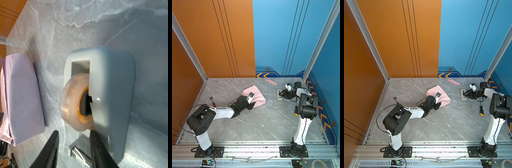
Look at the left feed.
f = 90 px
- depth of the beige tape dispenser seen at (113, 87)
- 0.074 m.
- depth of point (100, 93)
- 0.072 m.
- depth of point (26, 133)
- 0.199 m.
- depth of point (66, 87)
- 0.079 m.
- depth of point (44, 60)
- 0.234 m.
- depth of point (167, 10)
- 0.084 m.
